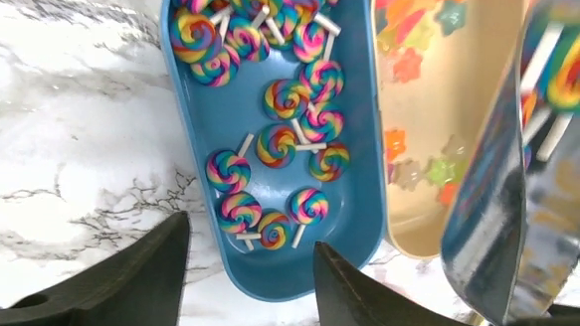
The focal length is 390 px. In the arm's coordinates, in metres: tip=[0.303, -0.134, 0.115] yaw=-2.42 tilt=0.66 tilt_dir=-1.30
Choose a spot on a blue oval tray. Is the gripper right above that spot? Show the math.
Blue oval tray: pixel (361, 208)
Going straight down, the gripper lands at: (214, 205)
Gap right in the image: about 0.099 m
Gap up in the image: about -0.016 m
Image right, in the arm's axes = (cos(yaw), sin(yaw)) = (cos(-2.42), sin(-2.42)) = (-0.751, -0.661)
Image up, in the arm's axes = (-sin(yaw), cos(yaw)) = (0.661, -0.751)
Move = gap right * image right + gap up * image up = 0.099 * (-0.751, -0.661) + (-0.016) * (0.661, -0.751) = (-0.085, -0.053) m
Target = tip + move = (0.303, -0.134) + (-0.085, -0.053) = (0.218, -0.187) m
Distance to move = sqrt((-0.085)^2 + (-0.053)^2) = 0.100 m
Lined up (within 0.02 m)? 0.100 >= 0.02, so no
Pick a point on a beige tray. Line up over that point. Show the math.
Beige tray: pixel (441, 198)
Going straight down, the gripper lands at: (214, 205)
Gap right in the image: about 0.176 m
Gap up in the image: about -0.020 m
Image right, in the arm's axes = (cos(yaw), sin(yaw)) = (cos(-2.42), sin(-2.42)) = (-0.751, -0.661)
Image up, in the arm's axes = (-sin(yaw), cos(yaw)) = (0.661, -0.751)
Move = gap right * image right + gap up * image up = 0.176 * (-0.751, -0.661) + (-0.020) * (0.661, -0.751) = (-0.145, -0.101) m
Target = tip + move = (0.303, -0.134) + (-0.145, -0.101) = (0.158, -0.235) m
Distance to move = sqrt((-0.145)^2 + (-0.101)^2) = 0.177 m
Lined up before the move (within 0.02 m)? 0.177 >= 0.02, so no
